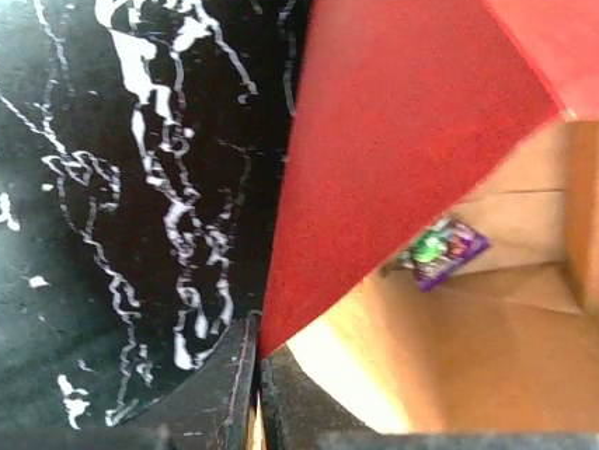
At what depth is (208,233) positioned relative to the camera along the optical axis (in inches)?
11.49

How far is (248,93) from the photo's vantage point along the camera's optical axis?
0.284m

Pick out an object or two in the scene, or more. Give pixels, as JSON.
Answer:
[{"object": "purple packet", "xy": [442, 248]}]

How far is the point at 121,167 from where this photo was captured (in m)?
0.247

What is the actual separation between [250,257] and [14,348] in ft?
0.441

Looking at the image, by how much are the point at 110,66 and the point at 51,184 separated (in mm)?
56

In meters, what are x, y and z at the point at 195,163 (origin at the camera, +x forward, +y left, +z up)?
(0.274, 0.052, 0.031)

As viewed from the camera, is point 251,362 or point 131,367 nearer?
point 251,362

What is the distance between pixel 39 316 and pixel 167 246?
0.228 ft

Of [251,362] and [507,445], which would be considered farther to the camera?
[251,362]

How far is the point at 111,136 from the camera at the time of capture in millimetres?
240

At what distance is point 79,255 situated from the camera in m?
0.244

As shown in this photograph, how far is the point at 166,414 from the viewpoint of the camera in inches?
3.16

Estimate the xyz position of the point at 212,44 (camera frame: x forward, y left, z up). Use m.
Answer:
(0.262, 0.041, 0.085)

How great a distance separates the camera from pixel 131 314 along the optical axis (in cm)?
27.3

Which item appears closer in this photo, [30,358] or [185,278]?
[30,358]

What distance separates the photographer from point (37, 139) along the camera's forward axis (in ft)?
0.717

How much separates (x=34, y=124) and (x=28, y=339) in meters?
0.097
